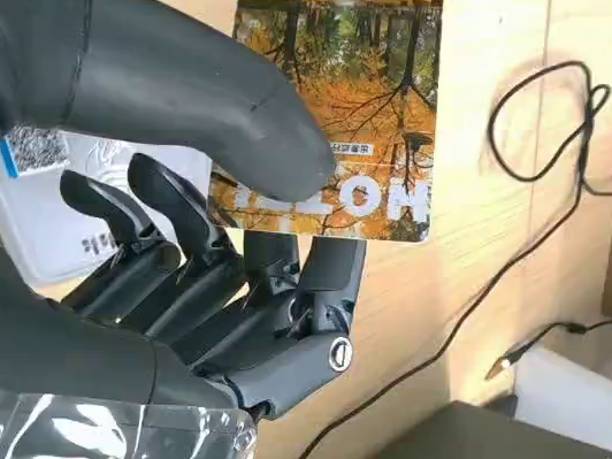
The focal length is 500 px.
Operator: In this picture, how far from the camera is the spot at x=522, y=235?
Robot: It's 0.504 meters away.
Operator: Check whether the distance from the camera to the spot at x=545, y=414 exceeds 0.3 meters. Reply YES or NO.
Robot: YES.
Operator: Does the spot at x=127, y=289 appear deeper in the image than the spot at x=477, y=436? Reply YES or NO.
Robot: NO.
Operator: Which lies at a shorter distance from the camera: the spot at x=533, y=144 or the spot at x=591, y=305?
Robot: The spot at x=533, y=144 is closest.
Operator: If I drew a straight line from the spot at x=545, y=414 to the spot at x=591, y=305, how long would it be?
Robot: Roughly 0.181 meters in a straight line.
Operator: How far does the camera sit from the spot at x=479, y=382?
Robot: I'd say 0.530 meters.
